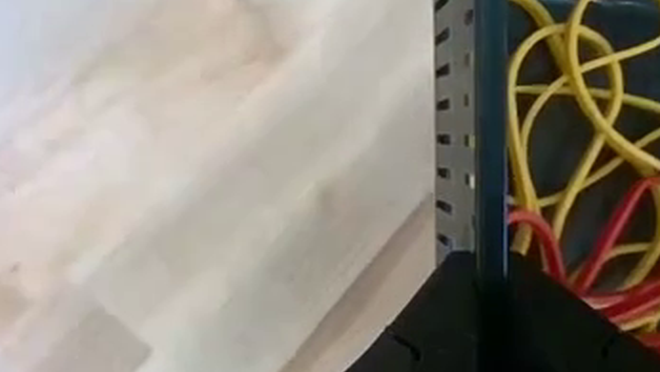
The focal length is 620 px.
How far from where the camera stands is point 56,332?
24.8 centimetres

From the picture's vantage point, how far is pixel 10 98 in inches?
9.58

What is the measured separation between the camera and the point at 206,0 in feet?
0.854

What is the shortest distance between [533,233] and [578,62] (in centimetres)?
4.3

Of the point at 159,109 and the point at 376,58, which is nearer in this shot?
the point at 159,109

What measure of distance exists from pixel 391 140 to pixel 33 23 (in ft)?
0.476

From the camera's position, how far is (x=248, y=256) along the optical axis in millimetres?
267

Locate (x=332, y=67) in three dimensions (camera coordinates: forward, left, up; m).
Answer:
(0.275, -0.002, 0.052)

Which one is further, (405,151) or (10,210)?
(405,151)

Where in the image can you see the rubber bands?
[632,205]

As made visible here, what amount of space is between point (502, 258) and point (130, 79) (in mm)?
200

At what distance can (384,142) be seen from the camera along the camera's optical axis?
28.2 centimetres

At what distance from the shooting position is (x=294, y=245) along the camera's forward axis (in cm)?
27.2

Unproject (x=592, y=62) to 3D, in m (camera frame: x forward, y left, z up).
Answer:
(0.139, -0.062, 0.029)

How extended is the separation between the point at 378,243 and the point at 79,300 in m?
0.120

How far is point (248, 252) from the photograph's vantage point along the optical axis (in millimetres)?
267

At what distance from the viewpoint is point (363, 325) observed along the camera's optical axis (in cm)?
28.0

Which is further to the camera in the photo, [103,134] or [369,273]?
[369,273]
